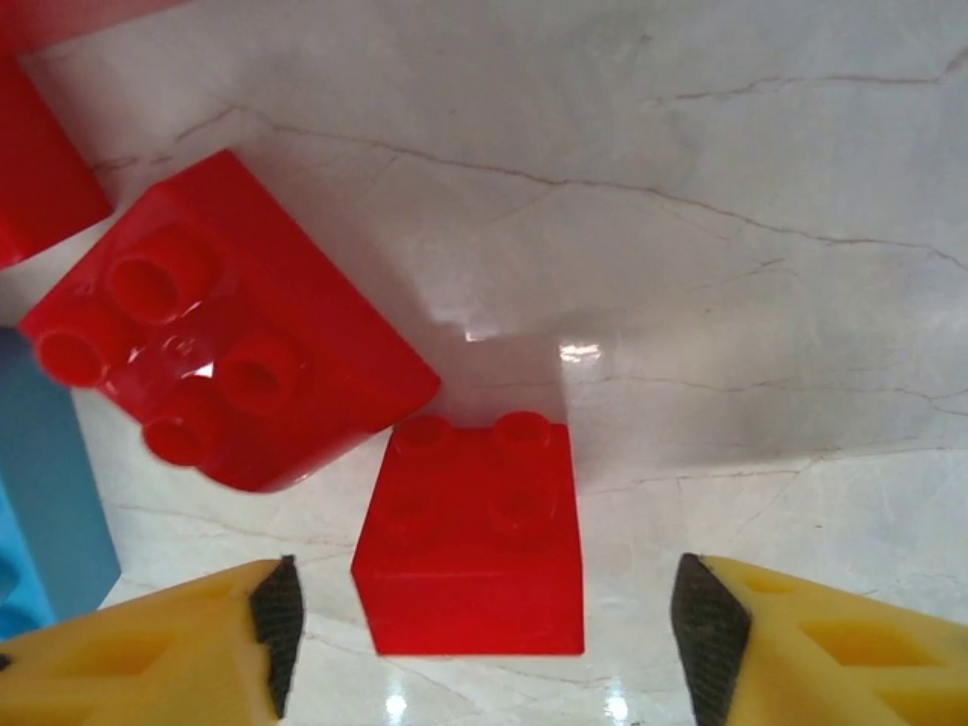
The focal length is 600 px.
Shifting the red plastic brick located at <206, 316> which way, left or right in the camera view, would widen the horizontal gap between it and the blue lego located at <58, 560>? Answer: right
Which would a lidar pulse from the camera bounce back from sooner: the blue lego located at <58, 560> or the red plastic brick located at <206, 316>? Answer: the red plastic brick
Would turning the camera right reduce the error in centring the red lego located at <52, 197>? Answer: no
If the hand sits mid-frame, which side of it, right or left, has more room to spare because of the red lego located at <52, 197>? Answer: right
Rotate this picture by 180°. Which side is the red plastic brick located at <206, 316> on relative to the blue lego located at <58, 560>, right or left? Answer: left
